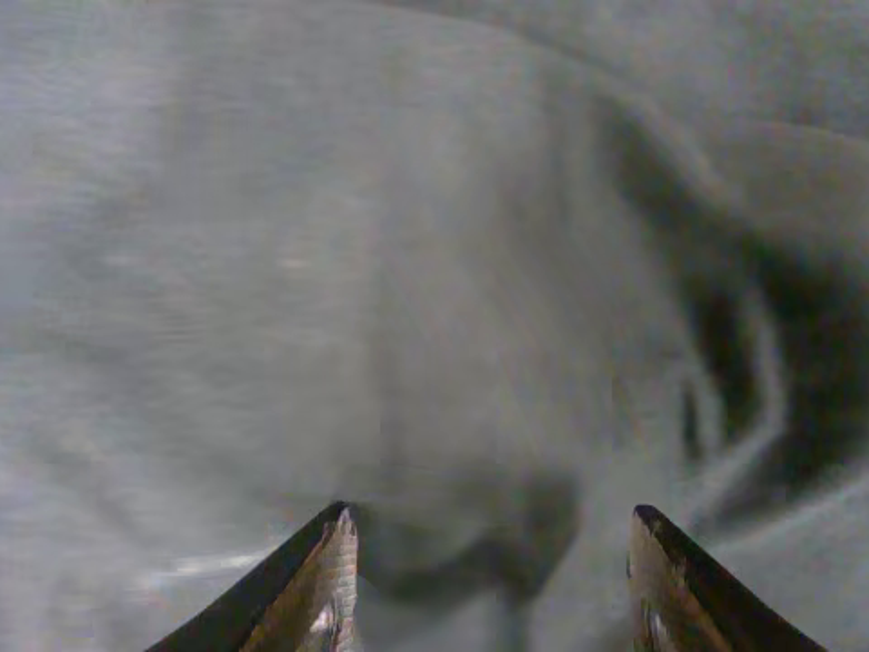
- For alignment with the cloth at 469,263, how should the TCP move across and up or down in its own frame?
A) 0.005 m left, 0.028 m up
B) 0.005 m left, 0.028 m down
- A
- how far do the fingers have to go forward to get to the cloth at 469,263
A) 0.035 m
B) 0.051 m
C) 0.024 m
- B
